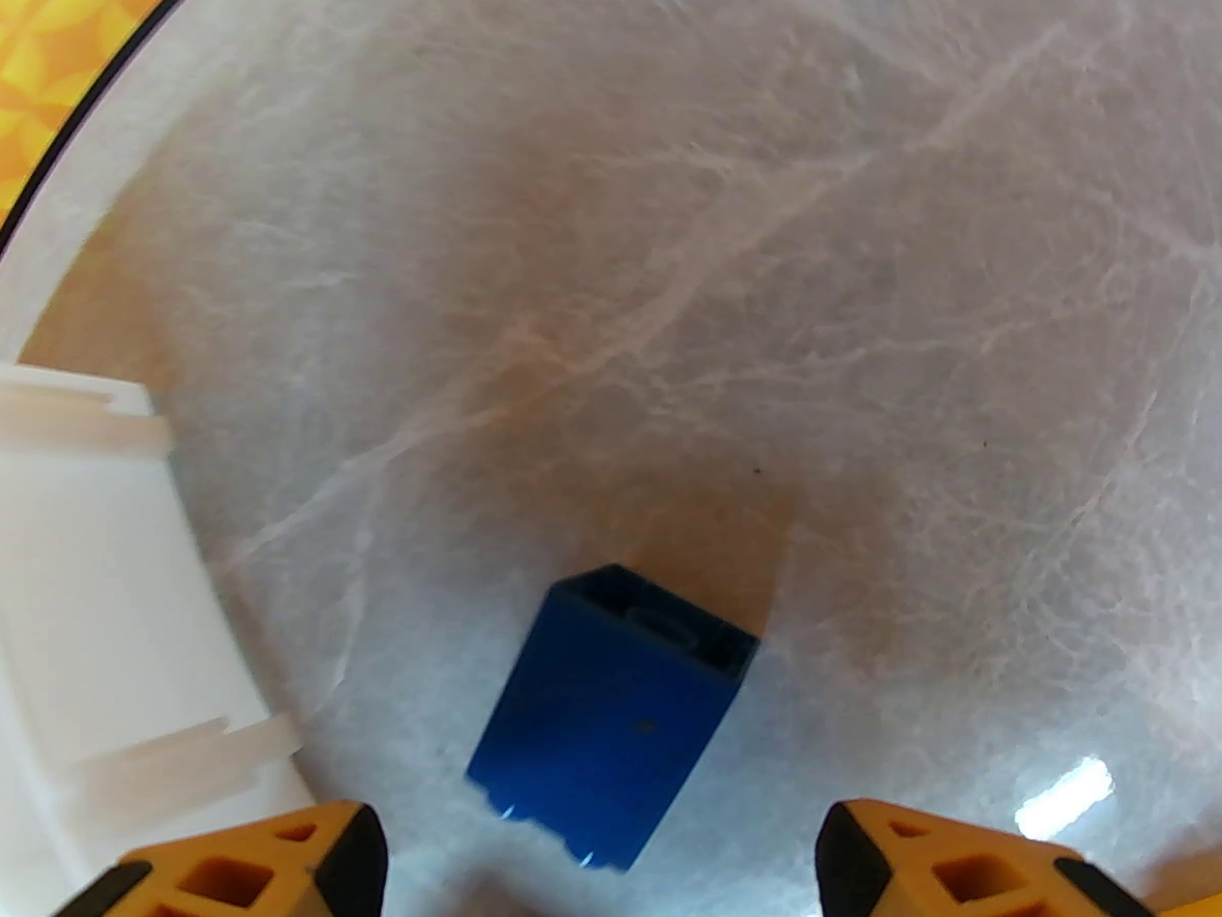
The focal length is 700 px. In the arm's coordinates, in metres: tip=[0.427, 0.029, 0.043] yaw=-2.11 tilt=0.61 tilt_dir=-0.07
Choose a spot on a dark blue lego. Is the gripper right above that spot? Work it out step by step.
Dark blue lego: pixel (625, 677)
Spot straight below the gripper: (613, 801)
Offset right in the image: about 0.002 m
Offset up in the image: about 0.021 m
Image right, in the arm's axes = (cos(yaw), sin(yaw)) = (cos(-2.11), sin(-2.11)) = (-0.513, -0.858)
Image up, in the arm's axes = (-sin(yaw), cos(yaw)) = (0.858, -0.513)
Move = offset right * image right + offset up * image up = 0.002 * (-0.513, -0.858) + 0.021 * (0.858, -0.513) = (0.017, -0.012) m
Goal = tip + move = (0.427, 0.029) + (0.017, -0.012) = (0.444, 0.017) m
Length of the move = sqrt(0.017^2 + (-0.012)^2) = 0.021 m
Lined up (within 0.02 m)? 0.021 >= 0.02, so no
